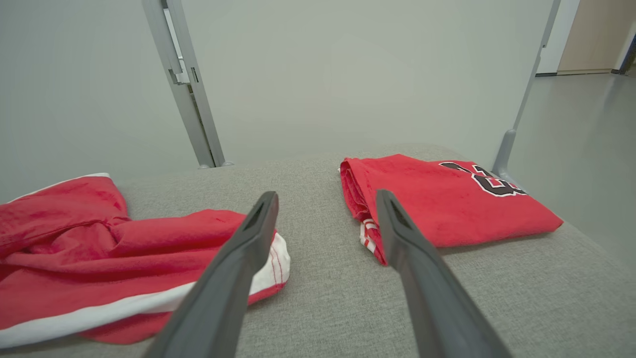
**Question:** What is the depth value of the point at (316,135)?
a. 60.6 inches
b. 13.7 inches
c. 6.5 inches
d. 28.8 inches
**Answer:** d

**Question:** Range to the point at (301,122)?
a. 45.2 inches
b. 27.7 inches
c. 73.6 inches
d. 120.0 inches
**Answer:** b

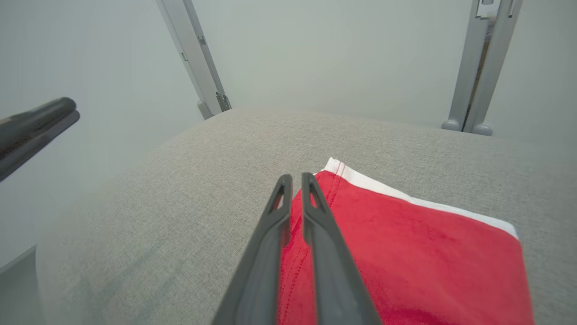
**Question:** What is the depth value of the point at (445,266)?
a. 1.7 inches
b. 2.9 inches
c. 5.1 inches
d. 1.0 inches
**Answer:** c

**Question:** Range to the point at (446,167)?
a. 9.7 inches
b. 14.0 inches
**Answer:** a

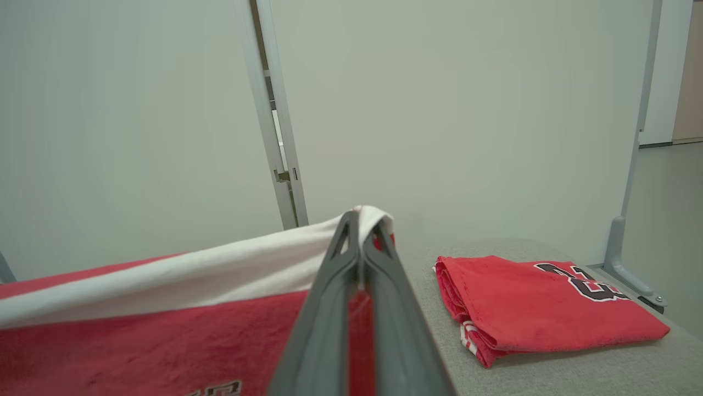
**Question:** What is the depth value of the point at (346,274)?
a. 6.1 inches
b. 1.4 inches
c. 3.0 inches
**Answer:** c

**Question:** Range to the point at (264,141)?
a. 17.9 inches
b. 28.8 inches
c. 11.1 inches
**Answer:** b

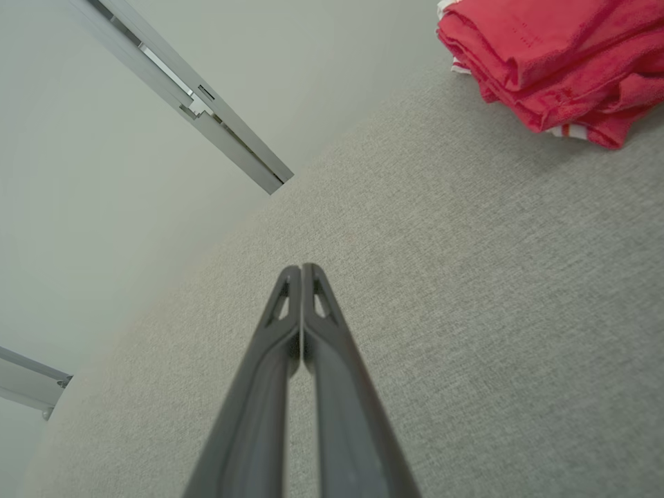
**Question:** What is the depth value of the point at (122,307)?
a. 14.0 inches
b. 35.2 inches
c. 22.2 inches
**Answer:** b

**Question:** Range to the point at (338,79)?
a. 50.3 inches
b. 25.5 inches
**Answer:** b

